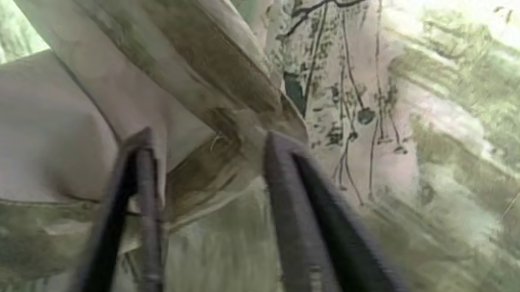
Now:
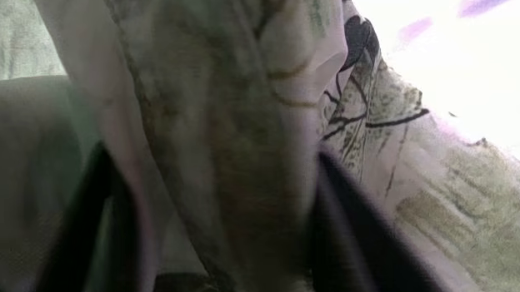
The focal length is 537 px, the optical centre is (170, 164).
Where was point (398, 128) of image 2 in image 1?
[373, 0]
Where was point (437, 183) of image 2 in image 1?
[417, 37]
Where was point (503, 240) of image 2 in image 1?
[483, 69]
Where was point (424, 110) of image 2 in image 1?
out of view
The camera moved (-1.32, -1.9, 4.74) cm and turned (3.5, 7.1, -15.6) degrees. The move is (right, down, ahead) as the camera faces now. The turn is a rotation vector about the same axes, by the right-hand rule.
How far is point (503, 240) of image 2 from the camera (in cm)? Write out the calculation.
Same point in image 1: (483, 69)
Lens distortion: too large to triangulate
Estimated depth: about 18.3 cm
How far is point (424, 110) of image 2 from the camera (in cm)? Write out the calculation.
Same point in image 1: out of view, so can't triangulate
Estimated depth: about 20.0 cm
